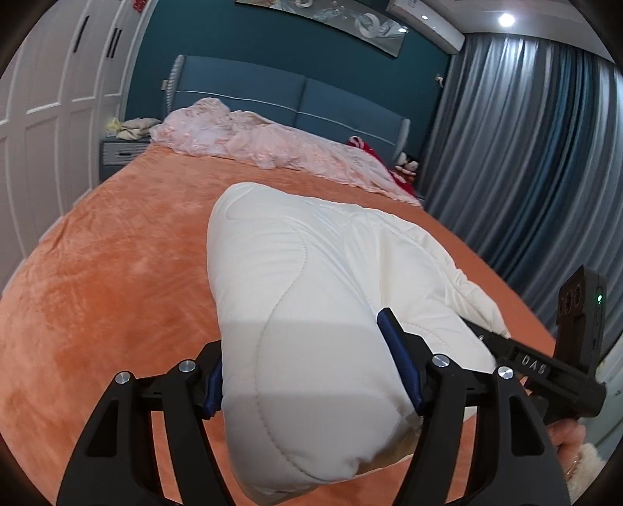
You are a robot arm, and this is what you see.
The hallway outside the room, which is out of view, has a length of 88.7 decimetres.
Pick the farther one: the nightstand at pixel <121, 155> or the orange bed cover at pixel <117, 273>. nightstand
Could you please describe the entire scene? The scene is a bedroom seen through a wide-angle lens, with a large bed dressed in an orange cover and a pale pink textile lying near its blue headboard. White wardrobe doors stand on the left, and long grey and blue curtains hang on the right. In the foreground, a black gripper is positioned at a folded white padded item, and part of a person's hand is visible at the lower right.
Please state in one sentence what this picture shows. The picture shows a black gripper in front of a folded white padded textile, above a bed in a bedroom.
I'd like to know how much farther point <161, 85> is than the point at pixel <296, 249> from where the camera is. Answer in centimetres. 104.2
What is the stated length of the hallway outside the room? The stated length of the hallway is 88.7 decimetres.
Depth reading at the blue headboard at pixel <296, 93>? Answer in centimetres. 145.1
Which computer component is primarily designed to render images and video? The graphics processing unit
